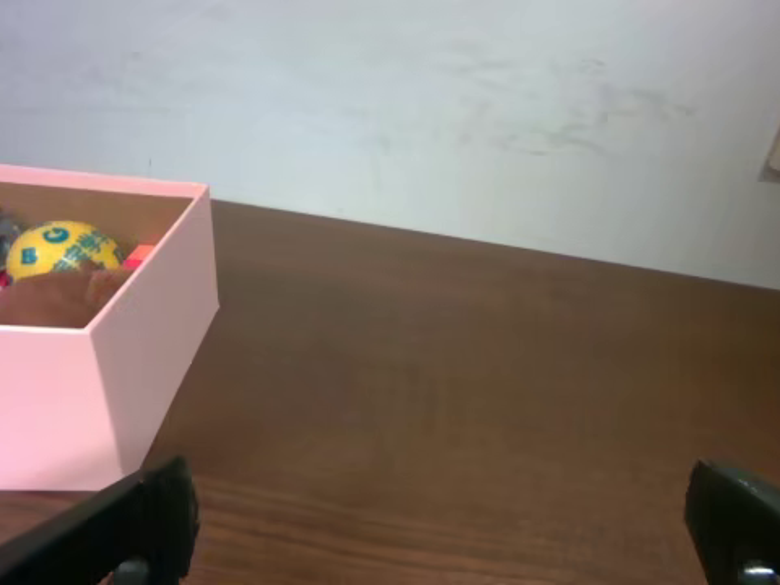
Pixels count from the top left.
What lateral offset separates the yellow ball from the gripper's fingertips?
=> left 256 mm
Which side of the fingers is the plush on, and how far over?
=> left 215 mm
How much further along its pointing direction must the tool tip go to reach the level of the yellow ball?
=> 245 mm
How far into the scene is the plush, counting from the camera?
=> 286 mm
